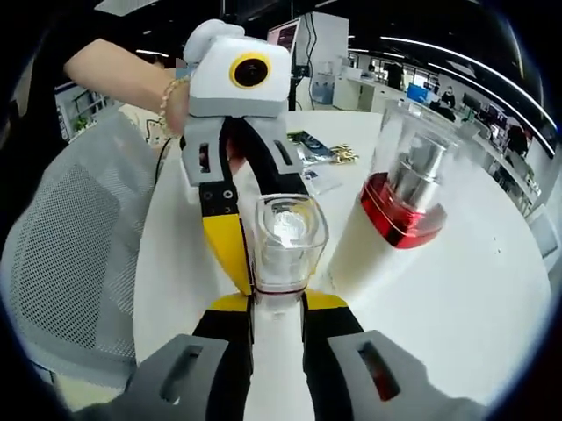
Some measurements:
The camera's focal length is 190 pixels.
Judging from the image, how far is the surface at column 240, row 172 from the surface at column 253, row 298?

Roughly 24.8 cm.

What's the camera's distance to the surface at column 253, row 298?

That's 10.1 cm.

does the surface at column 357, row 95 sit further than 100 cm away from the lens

yes

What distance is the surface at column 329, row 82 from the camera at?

314.2 cm, roughly.

